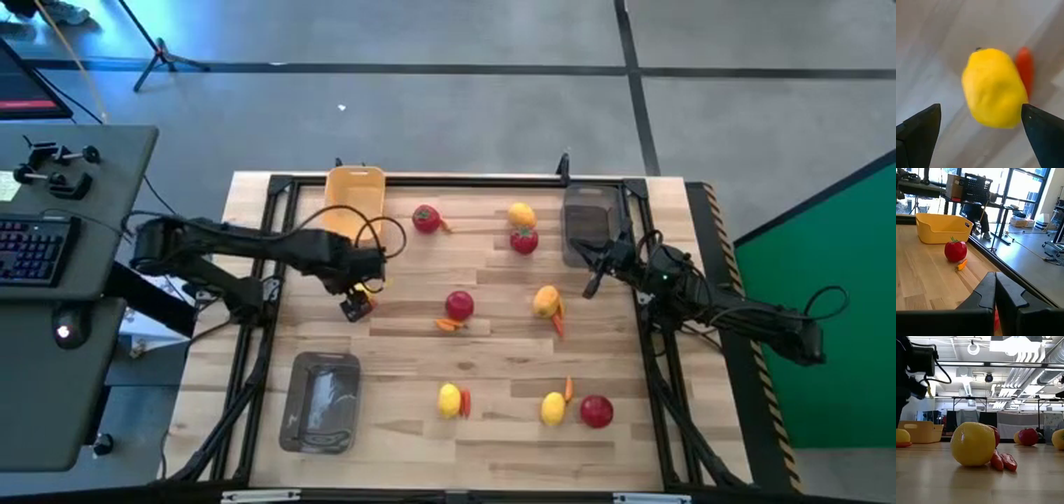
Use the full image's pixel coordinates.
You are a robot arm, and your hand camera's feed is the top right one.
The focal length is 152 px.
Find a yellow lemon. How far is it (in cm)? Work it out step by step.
Position in the image: (994, 88)
Edges: (978, 50), (1008, 127)
Size in pixels = √((1008 − 978)² + (127 − 50)²) = 83 px
Real size ≈ 6.3 cm
Depth = focal length × real size ÷ size in pixels = 152 × 6.3 ÷ 83 = 11.5 cm
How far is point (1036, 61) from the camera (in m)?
0.14
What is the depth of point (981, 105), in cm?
11.0
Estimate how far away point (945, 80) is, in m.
0.15
